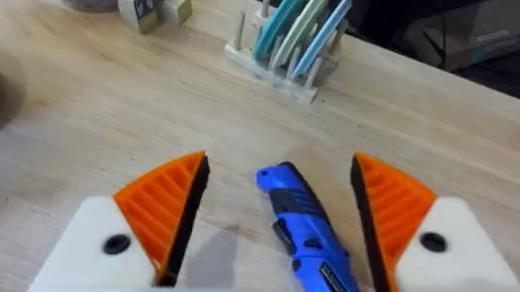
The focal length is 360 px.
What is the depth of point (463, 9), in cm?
169.9
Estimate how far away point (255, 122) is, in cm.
42.6
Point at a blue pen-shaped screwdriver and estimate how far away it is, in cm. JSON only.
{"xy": [303, 229], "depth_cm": 34.0}
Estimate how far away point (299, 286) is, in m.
0.351
